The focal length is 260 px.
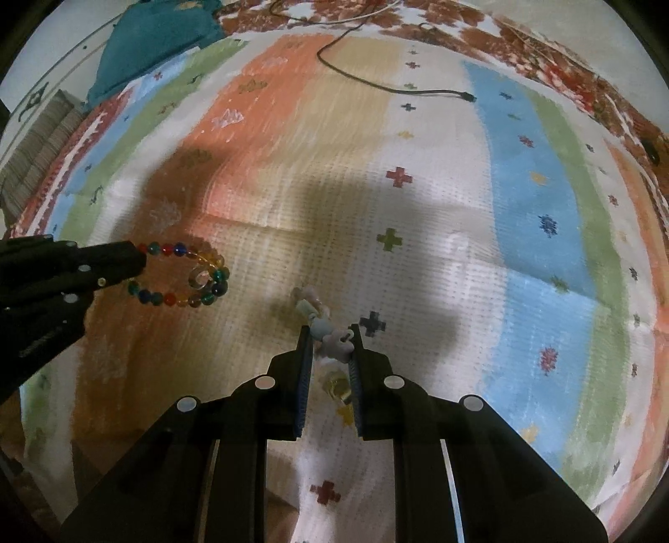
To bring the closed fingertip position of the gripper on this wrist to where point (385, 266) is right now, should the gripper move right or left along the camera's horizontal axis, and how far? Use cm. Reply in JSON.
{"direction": "right", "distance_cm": 3.1}

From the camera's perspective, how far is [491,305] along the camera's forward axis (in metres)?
0.14

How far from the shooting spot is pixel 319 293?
6.20 inches

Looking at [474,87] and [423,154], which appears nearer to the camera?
[423,154]

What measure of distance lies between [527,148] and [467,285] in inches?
7.74

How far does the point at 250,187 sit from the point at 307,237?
0.220ft

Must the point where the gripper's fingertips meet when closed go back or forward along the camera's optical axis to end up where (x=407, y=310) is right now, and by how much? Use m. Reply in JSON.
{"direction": "forward", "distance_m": 0.020}

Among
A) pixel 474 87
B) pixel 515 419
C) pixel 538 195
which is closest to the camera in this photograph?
pixel 515 419

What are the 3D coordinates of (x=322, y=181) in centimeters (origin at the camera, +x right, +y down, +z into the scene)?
(-0.8, -6.9, 18.3)

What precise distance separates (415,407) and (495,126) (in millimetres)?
289

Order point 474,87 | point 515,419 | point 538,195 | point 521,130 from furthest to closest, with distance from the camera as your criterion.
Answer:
point 474,87, point 521,130, point 538,195, point 515,419

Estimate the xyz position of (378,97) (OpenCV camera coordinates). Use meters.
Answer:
(0.047, -0.186, 0.223)

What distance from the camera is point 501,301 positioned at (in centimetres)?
14.2

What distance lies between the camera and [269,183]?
187 millimetres

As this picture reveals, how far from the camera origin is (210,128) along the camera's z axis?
219 millimetres

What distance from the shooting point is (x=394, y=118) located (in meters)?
0.21

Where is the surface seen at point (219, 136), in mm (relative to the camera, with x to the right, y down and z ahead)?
(-114, -137, 213)

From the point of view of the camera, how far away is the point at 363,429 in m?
0.07

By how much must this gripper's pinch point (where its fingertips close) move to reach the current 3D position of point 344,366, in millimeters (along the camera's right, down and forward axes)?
(5, 17, 13)

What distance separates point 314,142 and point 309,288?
0.428 feet

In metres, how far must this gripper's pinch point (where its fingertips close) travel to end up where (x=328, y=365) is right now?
0.02

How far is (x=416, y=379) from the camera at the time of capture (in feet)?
0.44

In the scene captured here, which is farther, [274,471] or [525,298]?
[525,298]

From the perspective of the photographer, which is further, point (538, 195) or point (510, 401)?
point (538, 195)

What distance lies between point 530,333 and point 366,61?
359mm

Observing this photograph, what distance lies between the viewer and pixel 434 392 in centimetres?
13.1

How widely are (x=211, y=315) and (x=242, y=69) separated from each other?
1.114ft
